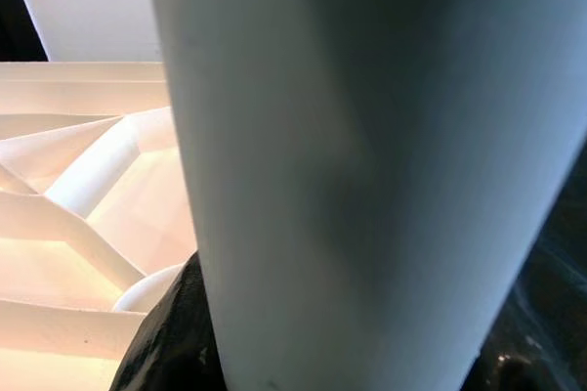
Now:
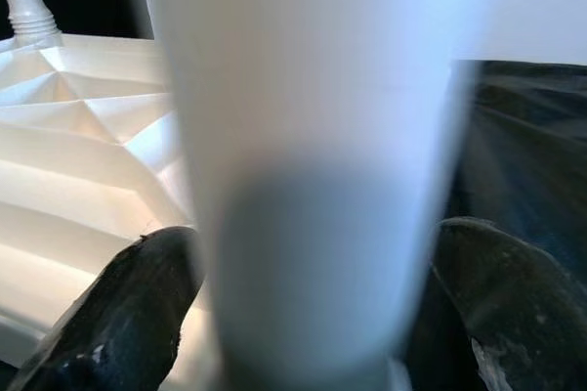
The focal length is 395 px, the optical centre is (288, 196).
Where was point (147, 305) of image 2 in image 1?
on the gripper
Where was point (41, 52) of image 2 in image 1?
out of view
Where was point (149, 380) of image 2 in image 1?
on the gripper
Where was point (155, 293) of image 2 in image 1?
on the gripper
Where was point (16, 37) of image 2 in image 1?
out of view
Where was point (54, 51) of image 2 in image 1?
out of view
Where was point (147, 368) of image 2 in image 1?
on the gripper
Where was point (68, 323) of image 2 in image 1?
on the gripper
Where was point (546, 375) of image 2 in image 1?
on the gripper
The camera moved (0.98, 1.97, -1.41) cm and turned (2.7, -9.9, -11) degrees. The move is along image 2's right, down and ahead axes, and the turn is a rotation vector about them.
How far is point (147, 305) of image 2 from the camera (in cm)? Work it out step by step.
In image 1: it moves with the camera, so can't triangulate
Depth by eye ≈ 7.0 cm
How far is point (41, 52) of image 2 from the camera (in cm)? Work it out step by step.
In image 1: out of view, so can't triangulate
Depth by eye ≈ 43.0 cm
